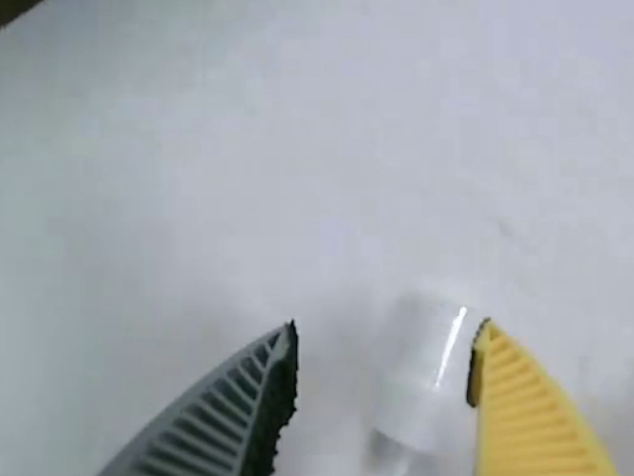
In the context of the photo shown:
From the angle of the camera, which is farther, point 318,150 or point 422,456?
point 318,150

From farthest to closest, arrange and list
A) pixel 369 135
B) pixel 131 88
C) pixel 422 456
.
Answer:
pixel 131 88 → pixel 369 135 → pixel 422 456

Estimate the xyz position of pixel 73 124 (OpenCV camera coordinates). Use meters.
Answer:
(-0.098, -0.046, 0.234)

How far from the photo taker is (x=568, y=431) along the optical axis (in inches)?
3.68

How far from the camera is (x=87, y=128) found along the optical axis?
0.760ft

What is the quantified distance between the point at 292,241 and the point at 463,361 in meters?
0.071

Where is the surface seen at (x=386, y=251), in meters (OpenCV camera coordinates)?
(0.024, 0.004, 0.187)

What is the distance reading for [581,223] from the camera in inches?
6.73

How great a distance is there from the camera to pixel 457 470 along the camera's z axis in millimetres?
166

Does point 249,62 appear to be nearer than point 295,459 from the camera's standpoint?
No

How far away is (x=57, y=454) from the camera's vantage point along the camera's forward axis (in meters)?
0.207

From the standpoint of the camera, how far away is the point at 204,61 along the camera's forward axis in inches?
8.73

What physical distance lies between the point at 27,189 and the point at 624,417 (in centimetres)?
23.2

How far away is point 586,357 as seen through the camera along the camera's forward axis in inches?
6.40

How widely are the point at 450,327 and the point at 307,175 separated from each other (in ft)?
0.239

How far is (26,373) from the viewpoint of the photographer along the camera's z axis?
0.218 metres

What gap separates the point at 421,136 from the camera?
0.628 ft

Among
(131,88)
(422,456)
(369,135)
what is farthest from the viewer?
(131,88)

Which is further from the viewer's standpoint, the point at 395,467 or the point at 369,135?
the point at 369,135

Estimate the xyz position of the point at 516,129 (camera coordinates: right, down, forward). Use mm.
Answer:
(66, -35, 182)

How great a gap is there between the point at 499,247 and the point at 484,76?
5.9 centimetres

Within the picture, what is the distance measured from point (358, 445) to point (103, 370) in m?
0.099

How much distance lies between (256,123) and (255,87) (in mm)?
14
